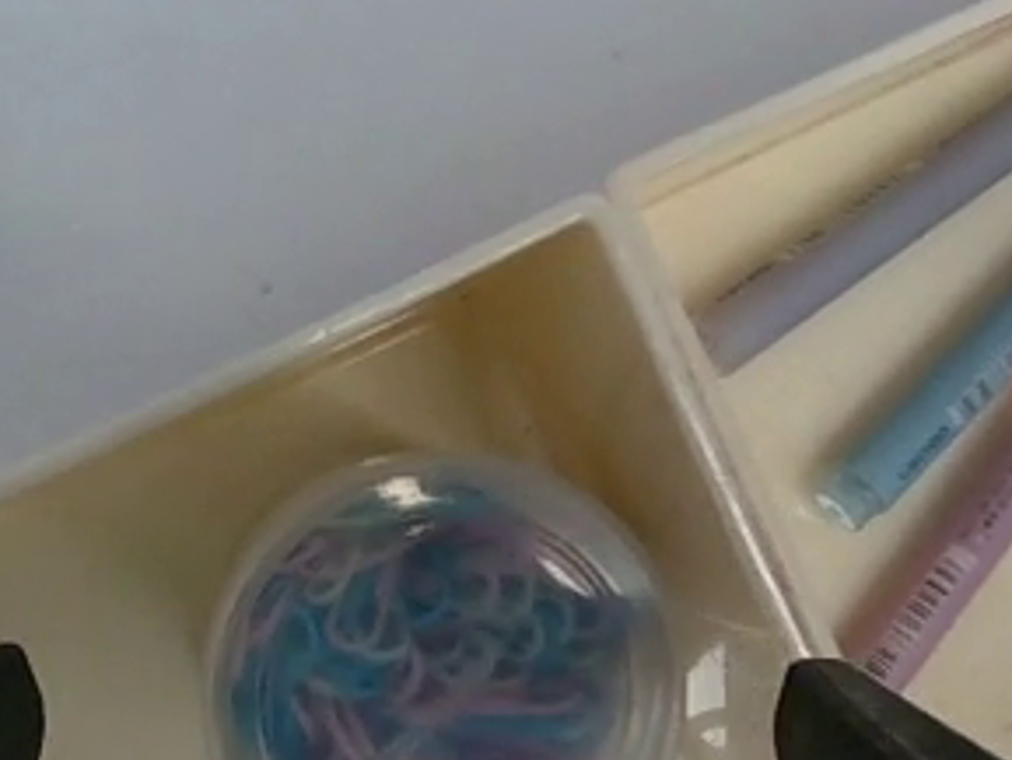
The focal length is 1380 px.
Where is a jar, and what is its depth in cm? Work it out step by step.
Position in the image: (446, 688)
Edge pixels: (211, 689), (674, 689)
Apparent span = 674 - 211 = 463 px
Real span ~ 5.7 cm
Distance = focal length * real span / apparent span = 1380 * 5.7 / 463 = 17.0 cm
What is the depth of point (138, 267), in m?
0.207
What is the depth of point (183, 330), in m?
0.209
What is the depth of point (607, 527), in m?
0.167
